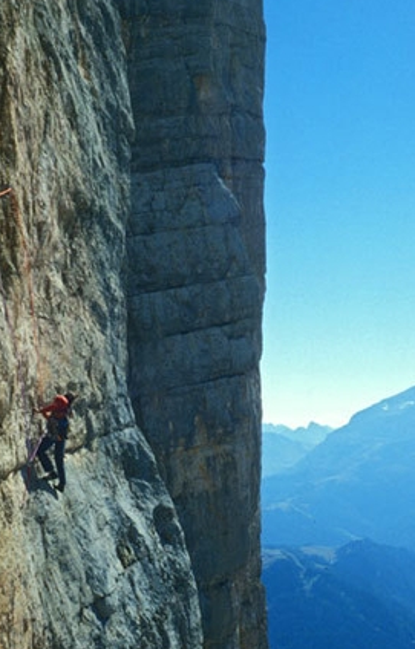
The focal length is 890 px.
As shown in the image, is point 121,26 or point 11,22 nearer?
point 11,22

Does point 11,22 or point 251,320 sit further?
point 251,320

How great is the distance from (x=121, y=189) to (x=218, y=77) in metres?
8.08

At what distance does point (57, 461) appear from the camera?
41.8 feet

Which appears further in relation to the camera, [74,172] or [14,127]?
[74,172]

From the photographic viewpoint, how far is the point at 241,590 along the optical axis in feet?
84.9

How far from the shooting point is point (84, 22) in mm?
17265

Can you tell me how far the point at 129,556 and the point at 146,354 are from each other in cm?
835

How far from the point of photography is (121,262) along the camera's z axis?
18867 millimetres

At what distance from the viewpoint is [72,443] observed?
1459 centimetres

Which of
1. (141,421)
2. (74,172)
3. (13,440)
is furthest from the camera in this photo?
(141,421)

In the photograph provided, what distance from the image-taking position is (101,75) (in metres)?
18.2

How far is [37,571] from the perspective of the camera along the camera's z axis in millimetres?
11491

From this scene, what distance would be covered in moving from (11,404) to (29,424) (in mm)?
1487

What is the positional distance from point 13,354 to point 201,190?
1409cm

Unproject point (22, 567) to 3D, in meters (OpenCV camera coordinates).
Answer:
(-2.27, 2.98, 10.79)

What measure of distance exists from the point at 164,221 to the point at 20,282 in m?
11.8

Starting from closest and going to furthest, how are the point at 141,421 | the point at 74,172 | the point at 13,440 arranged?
the point at 13,440 < the point at 74,172 < the point at 141,421

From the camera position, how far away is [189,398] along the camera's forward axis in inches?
937

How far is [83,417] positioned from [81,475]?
3.72ft

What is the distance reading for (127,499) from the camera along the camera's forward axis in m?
16.2

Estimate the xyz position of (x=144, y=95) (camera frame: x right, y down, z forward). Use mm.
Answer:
(-1704, -6185, 24414)

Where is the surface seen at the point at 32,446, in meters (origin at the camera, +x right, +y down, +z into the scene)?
(-2.47, 1.72, 12.51)
